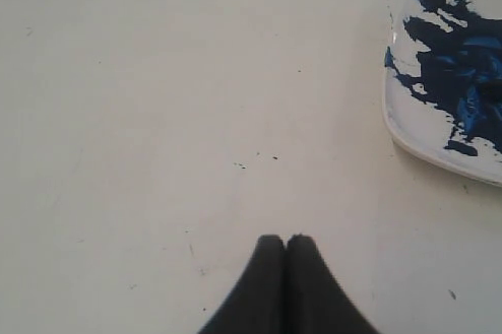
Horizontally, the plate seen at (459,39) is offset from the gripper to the right.
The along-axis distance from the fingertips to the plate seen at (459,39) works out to 0.316 m.
